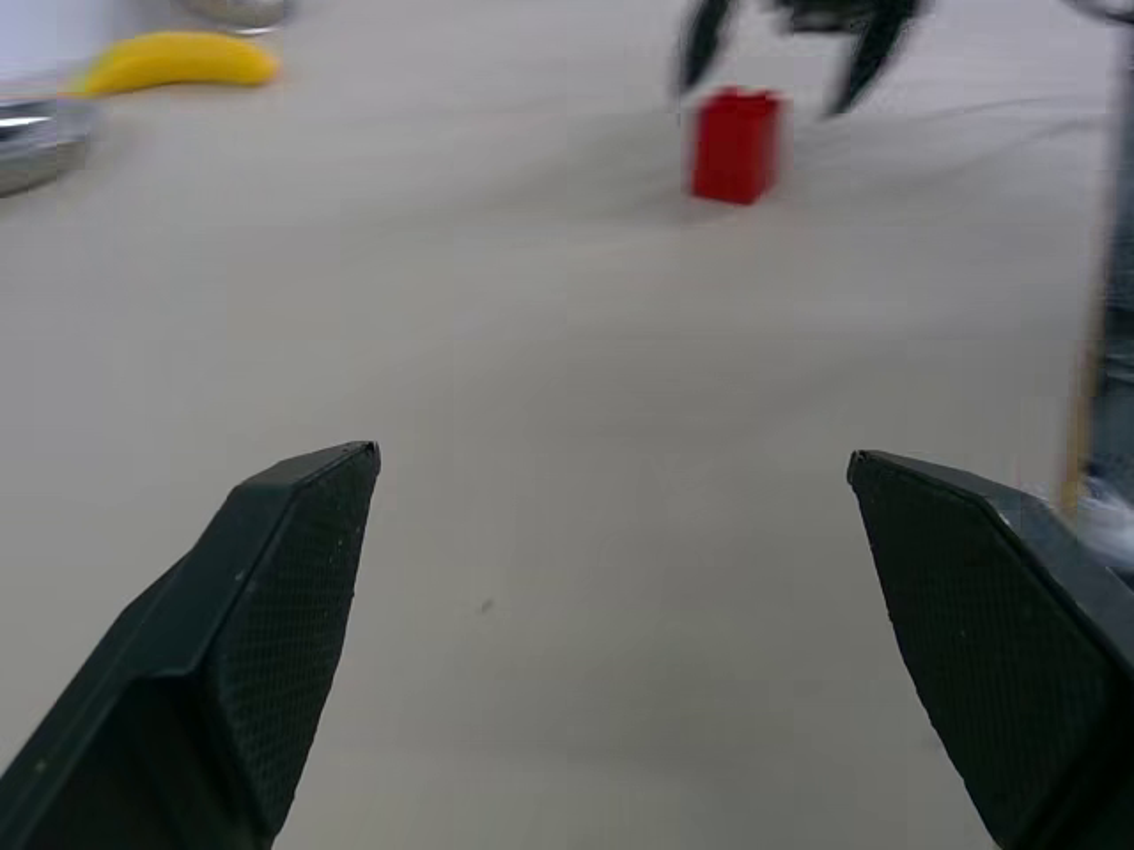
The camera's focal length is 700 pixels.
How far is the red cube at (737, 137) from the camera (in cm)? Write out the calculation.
Real size ≈ 4.8 cm
Opposite edges: (730, 203), (742, 92)
Size in pixels = √((742 - 730)² + (203 - 92)²) = 112 px
Distance from the camera = focal length · real size / size in pixels = 700 · 4.8 / 112 = 30.0 cm
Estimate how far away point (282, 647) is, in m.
0.068
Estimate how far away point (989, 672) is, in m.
0.069
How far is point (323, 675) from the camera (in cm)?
7.8
